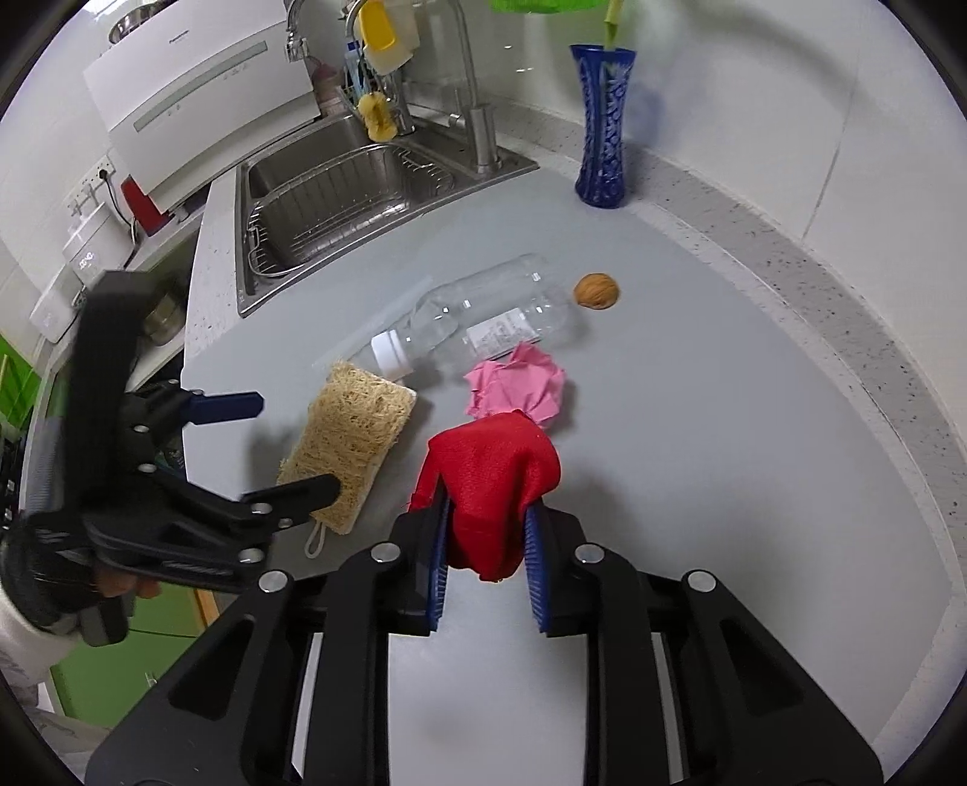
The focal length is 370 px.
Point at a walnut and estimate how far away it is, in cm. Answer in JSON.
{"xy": [596, 291], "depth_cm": 26.9}
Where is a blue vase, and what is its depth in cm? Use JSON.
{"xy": [602, 127], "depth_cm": 27.2}
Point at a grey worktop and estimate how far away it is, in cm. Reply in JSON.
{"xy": [695, 484], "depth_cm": 19.8}
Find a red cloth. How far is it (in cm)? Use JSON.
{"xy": [493, 484], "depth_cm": 9.1}
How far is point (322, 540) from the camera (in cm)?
20.8
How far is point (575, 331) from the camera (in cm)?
26.8
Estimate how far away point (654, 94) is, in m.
0.250
